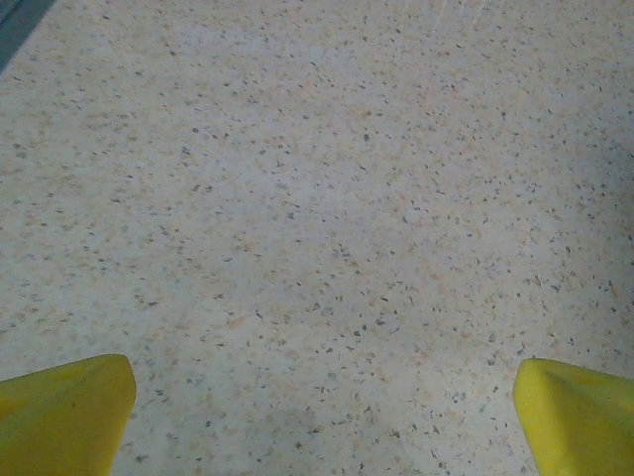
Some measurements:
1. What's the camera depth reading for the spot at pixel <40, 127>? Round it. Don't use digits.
twenty-one centimetres
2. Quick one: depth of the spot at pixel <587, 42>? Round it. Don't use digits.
twenty-nine centimetres
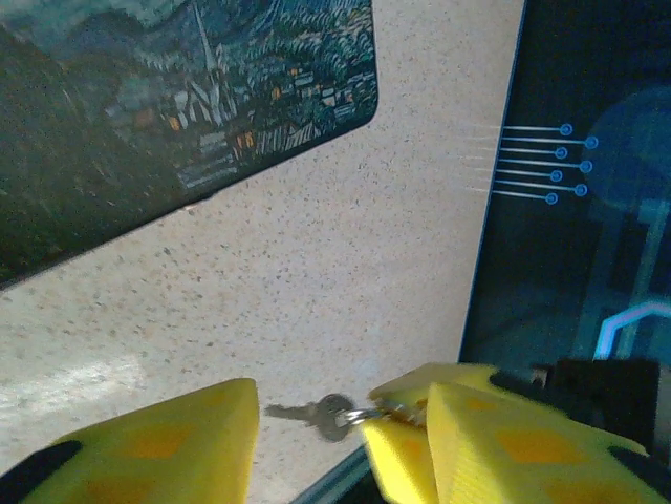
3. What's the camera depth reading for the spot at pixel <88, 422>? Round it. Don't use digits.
twenty-two centimetres
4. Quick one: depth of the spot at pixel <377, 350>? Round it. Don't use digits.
forty-seven centimetres
